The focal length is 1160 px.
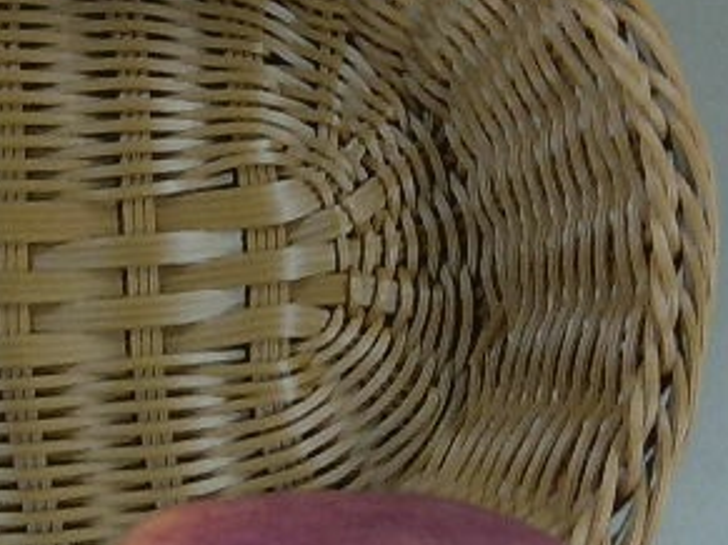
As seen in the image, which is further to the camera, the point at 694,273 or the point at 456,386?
the point at 456,386

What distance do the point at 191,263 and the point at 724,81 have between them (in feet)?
0.538

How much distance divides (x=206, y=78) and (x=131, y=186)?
0.036 m

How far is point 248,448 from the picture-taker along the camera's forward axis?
30.5 cm

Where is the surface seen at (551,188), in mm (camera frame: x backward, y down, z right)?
(-297, -21, 47)

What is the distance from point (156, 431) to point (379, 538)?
0.168 m

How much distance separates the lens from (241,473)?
0.305 m

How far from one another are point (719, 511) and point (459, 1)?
0.535 feet

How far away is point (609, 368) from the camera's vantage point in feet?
0.900

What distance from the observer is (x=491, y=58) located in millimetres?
299

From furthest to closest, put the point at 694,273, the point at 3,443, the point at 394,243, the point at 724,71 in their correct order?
1. the point at 724,71
2. the point at 394,243
3. the point at 3,443
4. the point at 694,273

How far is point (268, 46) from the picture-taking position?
31.5cm

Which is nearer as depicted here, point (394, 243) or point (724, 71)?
point (394, 243)

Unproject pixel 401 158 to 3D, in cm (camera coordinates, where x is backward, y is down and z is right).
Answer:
(-32.0, -3.1, 1.0)

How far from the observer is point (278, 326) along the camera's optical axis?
308 mm

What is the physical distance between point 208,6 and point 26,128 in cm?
6.0

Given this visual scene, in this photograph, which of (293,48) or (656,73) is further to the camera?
(293,48)

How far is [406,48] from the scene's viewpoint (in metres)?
0.314

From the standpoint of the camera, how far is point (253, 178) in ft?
1.018

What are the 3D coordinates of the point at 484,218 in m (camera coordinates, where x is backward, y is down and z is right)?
(-0.318, -0.015, 0.032)

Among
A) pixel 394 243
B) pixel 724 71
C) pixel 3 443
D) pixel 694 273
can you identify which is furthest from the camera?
pixel 724 71

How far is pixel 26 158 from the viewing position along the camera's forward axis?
0.299 meters

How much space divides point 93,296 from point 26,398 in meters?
0.032
